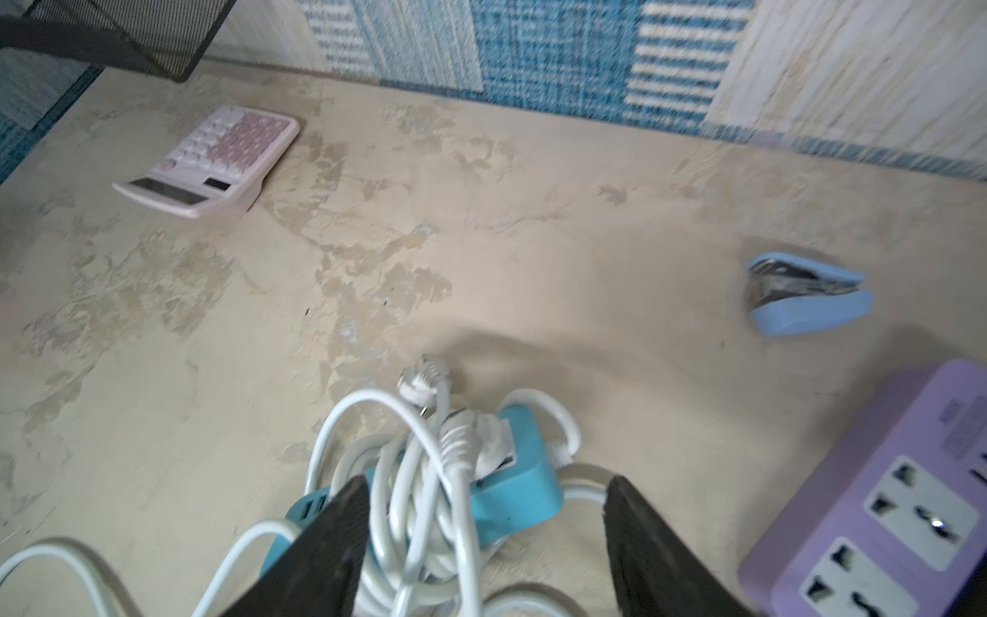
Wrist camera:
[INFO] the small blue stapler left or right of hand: right
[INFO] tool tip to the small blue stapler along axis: 12.8 cm
